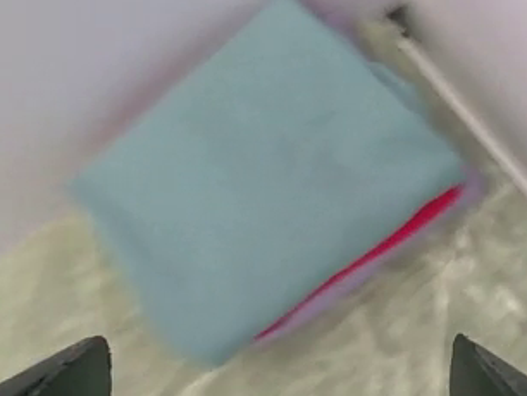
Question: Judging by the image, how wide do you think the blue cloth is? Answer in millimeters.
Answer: 245 mm

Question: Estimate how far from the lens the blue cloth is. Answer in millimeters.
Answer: 504 mm

